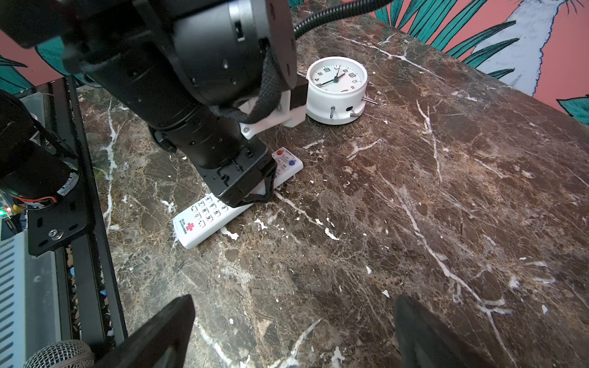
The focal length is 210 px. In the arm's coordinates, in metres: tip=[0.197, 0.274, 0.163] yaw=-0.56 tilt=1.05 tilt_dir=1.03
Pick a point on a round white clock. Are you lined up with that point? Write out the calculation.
Round white clock: pixel (336, 74)
Going straight down, the gripper lands at: (294, 324)
Offset right in the image ≈ 0.079 m
Offset up in the image ≈ 0.347 m
Image right, in the arm's axes = (cos(yaw), sin(yaw)) = (cos(-0.56), sin(-0.56)) = (0.847, -0.531)
Image up, in the arm's axes = (-sin(yaw), cos(yaw)) = (0.531, 0.847)
Move = offset right * image right + offset up * image up = 0.079 * (0.847, -0.531) + 0.347 * (0.531, 0.847) = (0.251, 0.252) m
Goal = tip + move = (0.197, 0.274) + (0.251, 0.252) = (0.448, 0.526) m
Length of the move = sqrt(0.251^2 + 0.252^2) = 0.356 m
Lined up (within 0.02 m)? 0.356 >= 0.02, so no
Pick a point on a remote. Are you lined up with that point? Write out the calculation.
Remote: pixel (197, 223)
Going straight down, the gripper lands at: (294, 324)
Offset right in the image ≈ -0.121 m
Offset up in the image ≈ 0.102 m
Image right, in the arm's axes = (cos(yaw), sin(yaw)) = (cos(-0.56), sin(-0.56)) = (0.847, -0.531)
Image up, in the arm's axes = (-sin(yaw), cos(yaw)) = (0.531, 0.847)
Move = offset right * image right + offset up * image up = -0.121 * (0.847, -0.531) + 0.102 * (0.531, 0.847) = (-0.048, 0.151) m
Goal = tip + move = (0.197, 0.274) + (-0.048, 0.151) = (0.149, 0.425) m
Length of the move = sqrt((-0.048)^2 + 0.151^2) = 0.158 m
Lined up (within 0.02 m)? 0.158 >= 0.02, so no
